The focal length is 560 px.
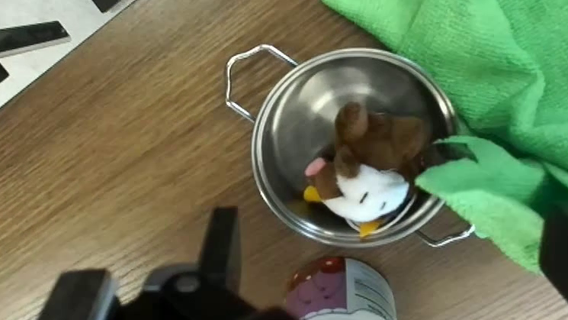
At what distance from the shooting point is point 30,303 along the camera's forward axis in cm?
36.7

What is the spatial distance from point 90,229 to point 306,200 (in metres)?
0.137

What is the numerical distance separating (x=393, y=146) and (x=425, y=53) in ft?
0.168

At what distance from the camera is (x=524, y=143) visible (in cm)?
27.4

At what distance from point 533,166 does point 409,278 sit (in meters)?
0.107

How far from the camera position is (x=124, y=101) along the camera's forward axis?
317 mm

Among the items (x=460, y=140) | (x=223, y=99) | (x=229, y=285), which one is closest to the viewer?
(x=229, y=285)

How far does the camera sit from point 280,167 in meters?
0.306

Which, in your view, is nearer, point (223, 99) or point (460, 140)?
point (460, 140)

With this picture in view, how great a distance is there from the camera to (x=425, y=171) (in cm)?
26.0

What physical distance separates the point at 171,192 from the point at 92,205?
0.050 metres

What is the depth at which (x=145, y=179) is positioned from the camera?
0.332 m

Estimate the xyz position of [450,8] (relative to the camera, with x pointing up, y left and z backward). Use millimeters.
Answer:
(74, -81, -272)

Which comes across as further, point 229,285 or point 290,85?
point 290,85

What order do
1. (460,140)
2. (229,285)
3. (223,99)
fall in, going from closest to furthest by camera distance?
1. (229,285)
2. (460,140)
3. (223,99)

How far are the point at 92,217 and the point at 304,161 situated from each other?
5.37 inches

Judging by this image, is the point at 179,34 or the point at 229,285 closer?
the point at 229,285

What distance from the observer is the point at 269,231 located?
1.096 feet

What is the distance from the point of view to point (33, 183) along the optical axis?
33.9cm

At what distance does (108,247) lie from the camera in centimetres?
34.9

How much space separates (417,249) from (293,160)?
0.308 ft

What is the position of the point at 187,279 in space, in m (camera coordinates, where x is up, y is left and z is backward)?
(-0.024, 0.020, -0.115)

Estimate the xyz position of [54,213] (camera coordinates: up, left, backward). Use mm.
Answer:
(-33, 139, -344)
